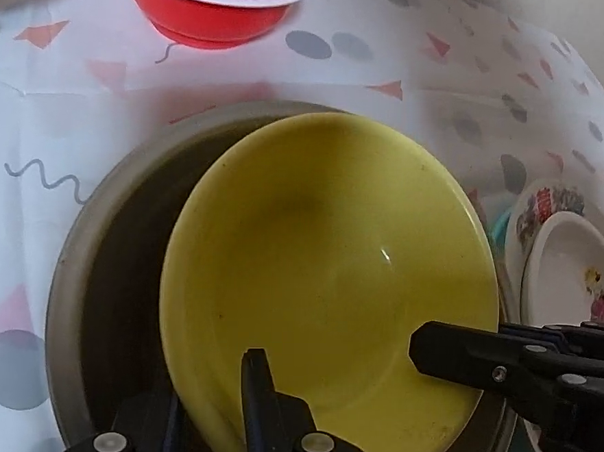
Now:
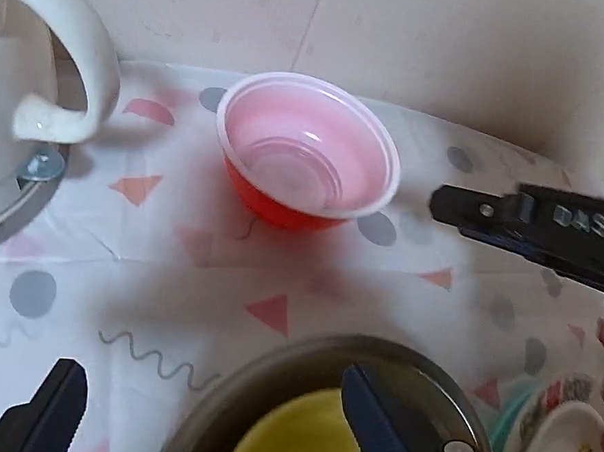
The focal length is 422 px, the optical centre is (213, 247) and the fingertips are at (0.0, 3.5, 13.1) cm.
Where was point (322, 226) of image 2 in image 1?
[245, 39]
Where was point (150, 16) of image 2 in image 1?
out of view
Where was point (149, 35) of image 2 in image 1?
out of view
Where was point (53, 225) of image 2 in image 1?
out of view
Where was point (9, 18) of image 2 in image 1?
out of view
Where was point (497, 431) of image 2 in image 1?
[494, 236]
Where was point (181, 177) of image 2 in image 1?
[88, 19]
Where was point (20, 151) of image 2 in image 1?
out of view
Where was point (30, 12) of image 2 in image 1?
out of view
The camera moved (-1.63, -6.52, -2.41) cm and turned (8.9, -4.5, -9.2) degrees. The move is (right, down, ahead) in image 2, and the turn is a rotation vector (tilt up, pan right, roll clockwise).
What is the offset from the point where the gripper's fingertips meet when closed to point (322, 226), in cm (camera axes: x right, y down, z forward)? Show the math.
Match in image 1: (245, 39)
Lens distortion: too large to triangulate
Estimated depth ~ 23.1 cm
Right of the camera = (x - centre x) * depth / focal length = (322 - 213) * 23.1 / 422 = 6.0 cm
Down from the camera = (y - centre y) * depth / focal length = (226 - 247) * 23.1 / 422 = -1.1 cm
From the fingertips = (right, down, depth) - fingertips = (6.0, -1.1, 23.1) - (0.0, 3.5, 13.1) = (6.0, -4.6, 10.0) cm
Would the fingertips close on that exact spot? no
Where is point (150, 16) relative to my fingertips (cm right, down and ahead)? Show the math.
Match in image 1: out of view, so can't triangulate
Estimated depth ~ 28.0 cm
Right of the camera ~ -4.7 cm
Down from the camera ~ -17.4 cm
From the fingertips = (right, down, depth) - fingertips = (-4.7, -17.4, 28.0) - (0.0, 3.5, 13.1) = (-4.7, -20.9, 14.9) cm
Would the fingertips close on that exact spot? no
